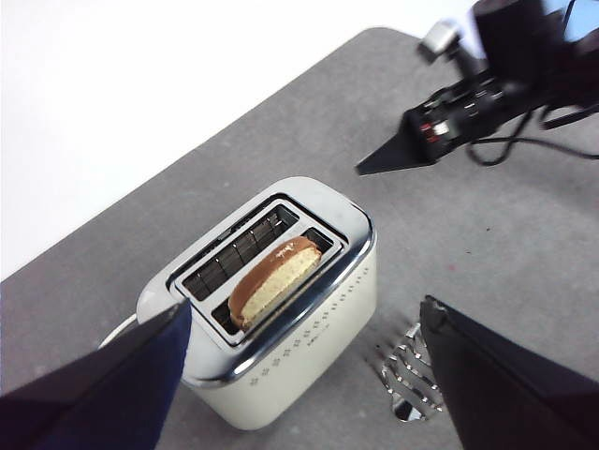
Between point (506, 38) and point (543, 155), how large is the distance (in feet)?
1.366

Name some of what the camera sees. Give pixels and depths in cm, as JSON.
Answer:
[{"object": "toaster", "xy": [299, 374], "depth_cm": 46.9}, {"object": "bread", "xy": [271, 280], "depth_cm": 41.2}, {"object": "rack", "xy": [406, 374], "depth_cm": 52.7}]

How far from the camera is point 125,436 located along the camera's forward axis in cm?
9.1

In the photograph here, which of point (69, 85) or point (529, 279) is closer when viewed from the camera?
point (529, 279)

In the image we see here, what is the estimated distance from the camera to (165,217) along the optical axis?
2.435ft

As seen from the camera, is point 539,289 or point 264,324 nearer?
point 264,324

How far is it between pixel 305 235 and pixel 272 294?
0.274 ft

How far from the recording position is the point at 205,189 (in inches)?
30.32

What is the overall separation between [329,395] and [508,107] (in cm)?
37.9

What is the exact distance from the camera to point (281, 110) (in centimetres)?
88.7

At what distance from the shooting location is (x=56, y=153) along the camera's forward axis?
673mm

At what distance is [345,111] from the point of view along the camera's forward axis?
85.7 cm

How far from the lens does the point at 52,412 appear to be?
0.228 feet

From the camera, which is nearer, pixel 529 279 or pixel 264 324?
pixel 264 324

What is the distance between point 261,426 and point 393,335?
0.657ft

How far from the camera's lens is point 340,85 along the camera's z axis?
0.914 meters

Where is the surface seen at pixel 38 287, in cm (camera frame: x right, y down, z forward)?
(-43.5, 10.0, 69.4)

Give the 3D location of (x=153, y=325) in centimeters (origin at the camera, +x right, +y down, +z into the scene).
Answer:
(-3.9, 2.6, 10.9)
